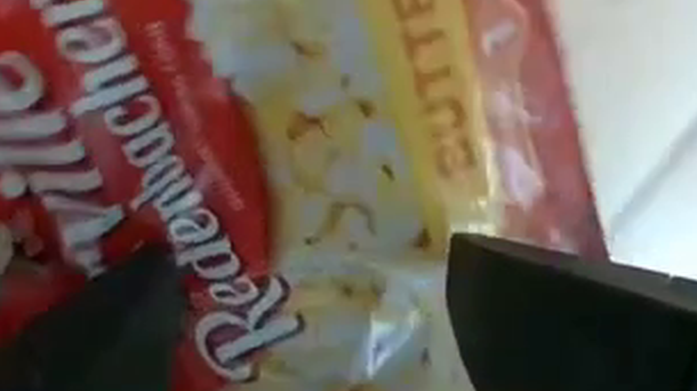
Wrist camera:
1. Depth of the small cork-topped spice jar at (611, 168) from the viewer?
Not in this picture
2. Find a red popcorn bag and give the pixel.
(183, 69)
